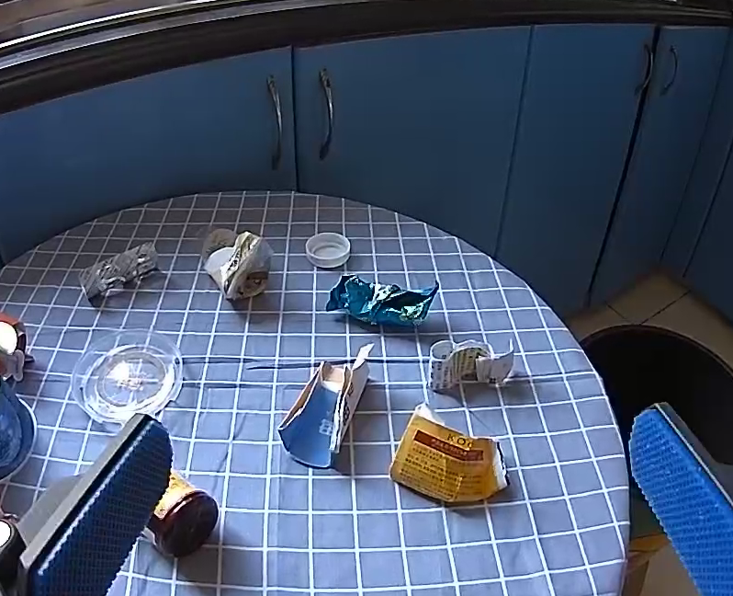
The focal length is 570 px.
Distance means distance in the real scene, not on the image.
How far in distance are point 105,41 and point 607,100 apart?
0.832 m

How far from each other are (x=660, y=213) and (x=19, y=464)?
1.413m

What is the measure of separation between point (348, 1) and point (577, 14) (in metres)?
0.403

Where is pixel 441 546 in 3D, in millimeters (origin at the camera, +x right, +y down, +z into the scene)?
(42, 148, 310)

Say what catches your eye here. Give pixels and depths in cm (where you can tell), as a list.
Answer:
- torn blue paper cup (328,409): 35.8 cm
- torn white scrap (472,363): 40.4 cm
- dark bin (684,405)
- flattened yellow packet (449,455): 32.3 cm
- teal foil wrapper (383,301): 43.5 cm
- small white cap (330,250): 52.0 cm

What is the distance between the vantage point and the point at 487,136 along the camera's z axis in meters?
0.812

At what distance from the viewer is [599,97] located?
89.6 centimetres

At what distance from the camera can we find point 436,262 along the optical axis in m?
0.516

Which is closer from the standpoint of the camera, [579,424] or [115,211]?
[579,424]

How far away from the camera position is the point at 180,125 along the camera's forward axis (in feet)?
1.845

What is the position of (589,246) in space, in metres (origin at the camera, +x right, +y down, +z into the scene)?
(0.488, -0.107, 1.172)

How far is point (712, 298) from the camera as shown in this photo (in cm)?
134.0

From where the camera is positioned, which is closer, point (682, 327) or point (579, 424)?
point (579, 424)

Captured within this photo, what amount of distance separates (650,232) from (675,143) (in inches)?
10.17

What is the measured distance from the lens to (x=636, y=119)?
0.996 metres

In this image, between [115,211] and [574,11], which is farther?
[574,11]

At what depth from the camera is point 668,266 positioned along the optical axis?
1.444m

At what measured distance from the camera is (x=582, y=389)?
0.401 metres
